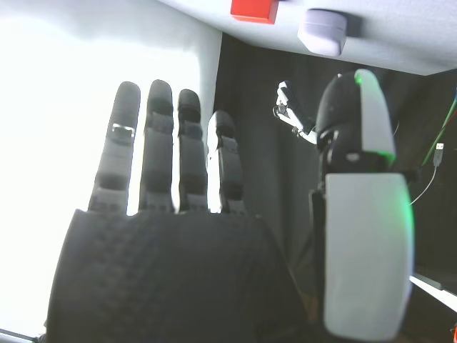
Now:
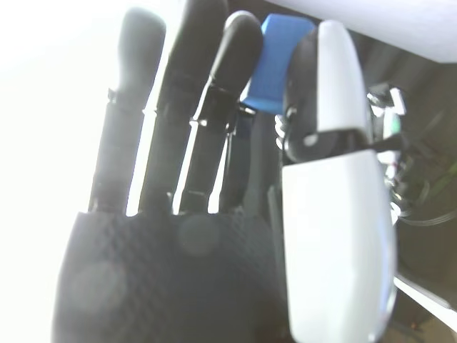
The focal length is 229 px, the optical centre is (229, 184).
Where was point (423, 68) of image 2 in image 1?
[411, 82]
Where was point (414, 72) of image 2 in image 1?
[404, 86]
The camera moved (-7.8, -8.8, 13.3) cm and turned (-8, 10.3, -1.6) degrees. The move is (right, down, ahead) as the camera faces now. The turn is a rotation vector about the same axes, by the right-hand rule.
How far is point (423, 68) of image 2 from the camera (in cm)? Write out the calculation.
In image 1: (411, 82)
Lens distortion: too large to triangulate
Depth ≈ 59.6 cm
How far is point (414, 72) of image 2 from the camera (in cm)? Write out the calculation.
In image 1: (404, 86)
Lens distortion: too large to triangulate
Depth ≈ 60.6 cm
